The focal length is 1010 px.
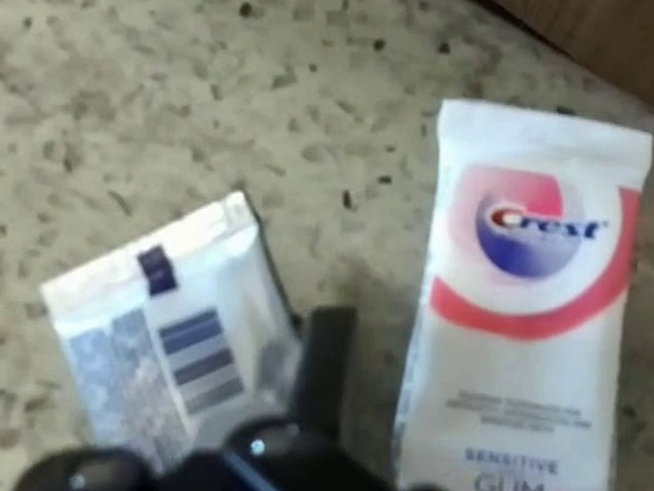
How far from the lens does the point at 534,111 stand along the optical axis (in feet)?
0.568

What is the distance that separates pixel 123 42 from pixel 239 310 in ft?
0.171

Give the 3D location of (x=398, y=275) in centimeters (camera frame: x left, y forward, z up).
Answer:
(-1.3, 17.4, -0.5)

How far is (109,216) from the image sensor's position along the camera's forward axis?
178 mm

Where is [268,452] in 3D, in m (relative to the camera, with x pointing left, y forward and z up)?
(0.006, 0.115, -0.023)

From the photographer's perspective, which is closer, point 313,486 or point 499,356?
point 313,486

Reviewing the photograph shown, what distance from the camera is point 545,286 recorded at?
0.167 m

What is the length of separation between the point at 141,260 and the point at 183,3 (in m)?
0.046

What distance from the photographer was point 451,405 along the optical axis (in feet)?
0.538

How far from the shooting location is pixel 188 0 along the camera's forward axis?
0.181m

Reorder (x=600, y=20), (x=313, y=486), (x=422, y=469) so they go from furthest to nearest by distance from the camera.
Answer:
1. (x=600, y=20)
2. (x=422, y=469)
3. (x=313, y=486)

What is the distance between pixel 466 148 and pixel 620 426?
0.177ft

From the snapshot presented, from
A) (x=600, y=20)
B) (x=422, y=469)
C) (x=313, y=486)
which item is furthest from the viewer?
(x=600, y=20)

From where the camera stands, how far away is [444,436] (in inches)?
6.40

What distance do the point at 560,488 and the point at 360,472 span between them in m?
0.058

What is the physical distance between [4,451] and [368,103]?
8.4cm

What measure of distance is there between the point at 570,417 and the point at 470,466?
18 mm

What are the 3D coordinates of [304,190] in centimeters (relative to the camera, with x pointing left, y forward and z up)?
(0.4, 17.6, 1.0)

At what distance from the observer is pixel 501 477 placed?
15.9 cm

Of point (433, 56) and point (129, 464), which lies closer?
point (129, 464)

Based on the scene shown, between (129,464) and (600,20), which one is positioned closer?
(129,464)

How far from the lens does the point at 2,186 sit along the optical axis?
0.180 meters

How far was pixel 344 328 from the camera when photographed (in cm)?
14.8
